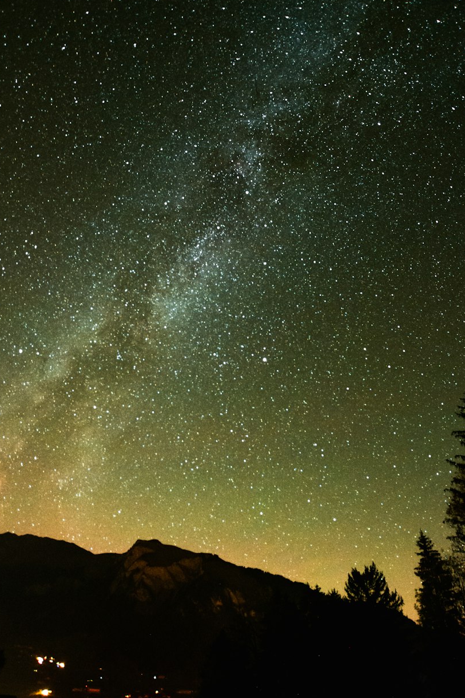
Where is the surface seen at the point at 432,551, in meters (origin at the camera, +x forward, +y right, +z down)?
(34.27, 16.83, 17.23)

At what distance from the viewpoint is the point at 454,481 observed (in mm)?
18172

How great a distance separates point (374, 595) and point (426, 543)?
14977 millimetres

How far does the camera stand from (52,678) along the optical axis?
7169 cm

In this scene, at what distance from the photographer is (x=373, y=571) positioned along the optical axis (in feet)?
78.5

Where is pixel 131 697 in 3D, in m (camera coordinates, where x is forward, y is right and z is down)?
(59.62, -15.00, 52.25)

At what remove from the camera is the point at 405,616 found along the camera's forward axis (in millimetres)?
23032

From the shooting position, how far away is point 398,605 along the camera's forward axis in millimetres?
22730

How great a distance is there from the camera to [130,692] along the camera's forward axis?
66.4 m

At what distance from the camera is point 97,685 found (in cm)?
7133

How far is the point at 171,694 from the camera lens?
68.0m

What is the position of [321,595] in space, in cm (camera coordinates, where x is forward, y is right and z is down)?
(2579, 566, 1588)

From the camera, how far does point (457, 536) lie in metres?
15.8
